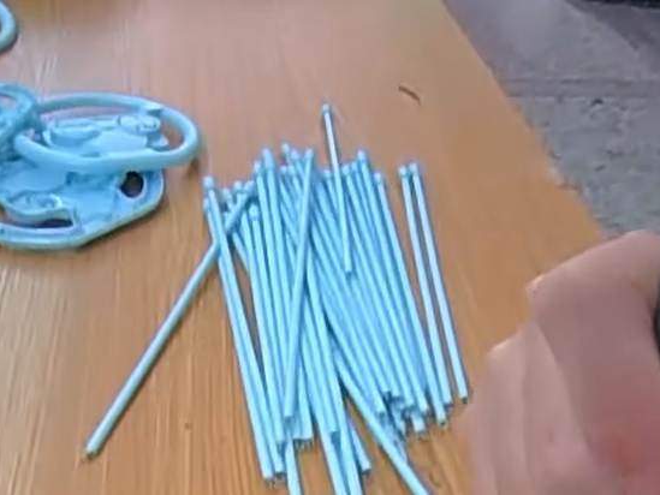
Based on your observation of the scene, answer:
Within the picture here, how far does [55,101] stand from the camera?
1.749ft

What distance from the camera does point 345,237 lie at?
0.472 m

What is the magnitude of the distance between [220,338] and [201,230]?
86 mm

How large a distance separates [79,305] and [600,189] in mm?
1883

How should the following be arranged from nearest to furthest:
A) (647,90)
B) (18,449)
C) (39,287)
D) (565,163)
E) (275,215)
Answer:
(18,449) → (39,287) → (275,215) → (565,163) → (647,90)

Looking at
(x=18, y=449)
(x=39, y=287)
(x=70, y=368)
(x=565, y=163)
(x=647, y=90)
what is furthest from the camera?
(x=647, y=90)

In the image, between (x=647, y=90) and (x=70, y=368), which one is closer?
(x=70, y=368)

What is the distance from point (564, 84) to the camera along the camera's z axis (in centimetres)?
259.7

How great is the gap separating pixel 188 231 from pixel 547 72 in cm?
232.0

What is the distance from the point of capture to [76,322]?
1.341 ft

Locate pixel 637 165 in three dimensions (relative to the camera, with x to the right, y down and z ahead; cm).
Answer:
(73.5, -19.7, 222.0)

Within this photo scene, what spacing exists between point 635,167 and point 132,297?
1970mm

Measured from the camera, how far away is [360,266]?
1.469 ft

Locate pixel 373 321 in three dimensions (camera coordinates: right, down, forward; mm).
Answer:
(19, 33, 416)

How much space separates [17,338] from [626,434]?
0.998 feet

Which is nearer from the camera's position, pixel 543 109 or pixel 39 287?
pixel 39 287

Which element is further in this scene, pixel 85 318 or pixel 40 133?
pixel 40 133

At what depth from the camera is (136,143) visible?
0.507 metres

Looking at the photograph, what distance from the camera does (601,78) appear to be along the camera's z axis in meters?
2.672

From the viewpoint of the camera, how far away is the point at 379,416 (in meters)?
0.364

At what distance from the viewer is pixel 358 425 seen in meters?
0.368

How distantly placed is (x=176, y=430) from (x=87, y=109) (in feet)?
0.787

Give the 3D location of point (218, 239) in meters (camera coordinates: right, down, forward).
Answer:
(-0.055, -0.004, 0.455)
